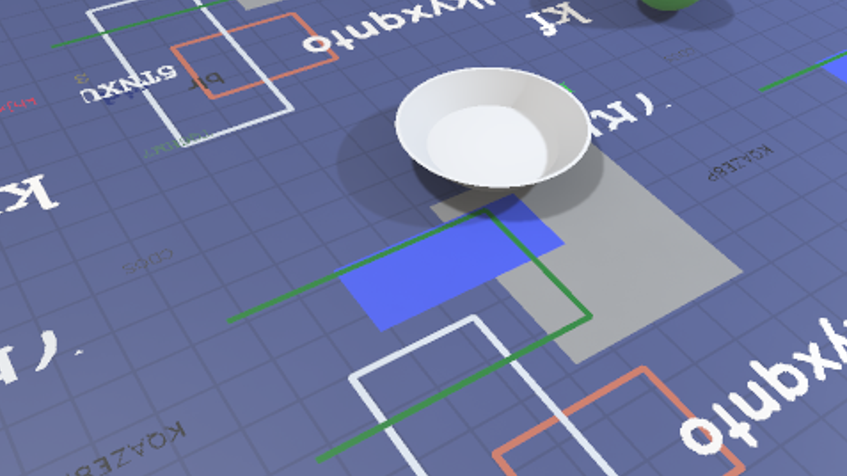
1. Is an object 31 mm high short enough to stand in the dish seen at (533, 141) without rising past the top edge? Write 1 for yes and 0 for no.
0
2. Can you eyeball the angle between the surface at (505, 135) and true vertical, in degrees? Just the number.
90
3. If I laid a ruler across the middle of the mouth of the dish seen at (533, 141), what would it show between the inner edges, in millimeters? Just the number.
97
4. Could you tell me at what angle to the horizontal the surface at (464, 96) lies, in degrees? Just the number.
45
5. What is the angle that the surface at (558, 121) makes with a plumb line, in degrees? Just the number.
46
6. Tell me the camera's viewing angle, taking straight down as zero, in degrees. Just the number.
46
